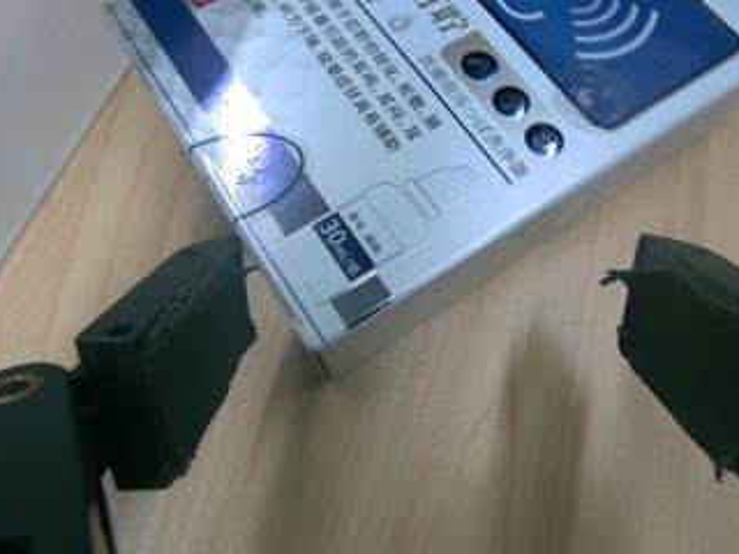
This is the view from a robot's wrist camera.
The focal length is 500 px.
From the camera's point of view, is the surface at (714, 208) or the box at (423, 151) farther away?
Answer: the surface at (714, 208)
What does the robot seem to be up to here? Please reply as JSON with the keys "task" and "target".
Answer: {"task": "reaching to grasp", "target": "silver and blue box"}
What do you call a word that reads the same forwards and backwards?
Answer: A palindrome
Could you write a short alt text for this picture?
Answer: Robot gripper approaching a printed package on a wooden surface
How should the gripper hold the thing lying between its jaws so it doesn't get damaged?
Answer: Gently, without squeezing hard
